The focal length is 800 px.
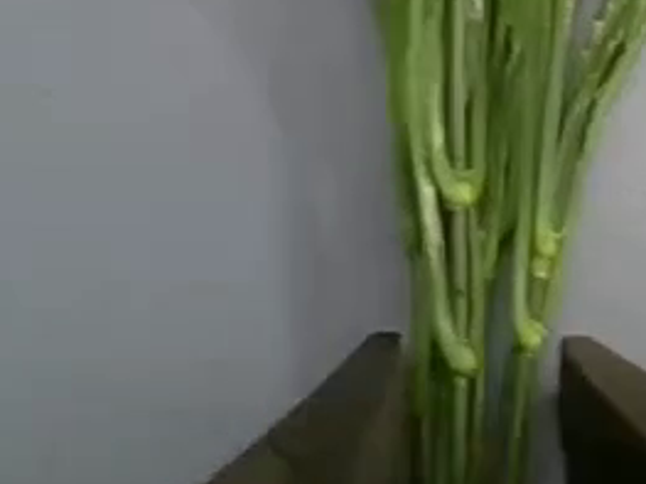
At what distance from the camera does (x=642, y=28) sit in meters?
0.121

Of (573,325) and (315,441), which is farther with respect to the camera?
(573,325)

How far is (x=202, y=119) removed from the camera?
0.403ft

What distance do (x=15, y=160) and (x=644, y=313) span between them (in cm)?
9.2

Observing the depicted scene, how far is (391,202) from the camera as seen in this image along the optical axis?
0.370 ft

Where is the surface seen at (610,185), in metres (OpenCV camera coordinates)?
(0.043, -0.008, 0.114)

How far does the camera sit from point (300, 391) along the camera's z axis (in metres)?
0.104

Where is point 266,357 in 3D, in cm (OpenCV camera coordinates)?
(-0.7, 1.5, 10.6)

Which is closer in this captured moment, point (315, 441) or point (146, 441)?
point (315, 441)

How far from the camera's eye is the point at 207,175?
118mm

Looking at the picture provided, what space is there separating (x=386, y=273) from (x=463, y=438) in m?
0.025

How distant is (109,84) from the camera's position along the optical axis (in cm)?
12.6

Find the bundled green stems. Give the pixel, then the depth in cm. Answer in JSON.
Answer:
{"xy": [475, 300], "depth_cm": 10.2}

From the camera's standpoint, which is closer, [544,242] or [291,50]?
[544,242]

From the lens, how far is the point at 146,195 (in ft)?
0.386

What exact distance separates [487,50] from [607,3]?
0.024 meters

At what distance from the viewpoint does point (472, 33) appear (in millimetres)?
115
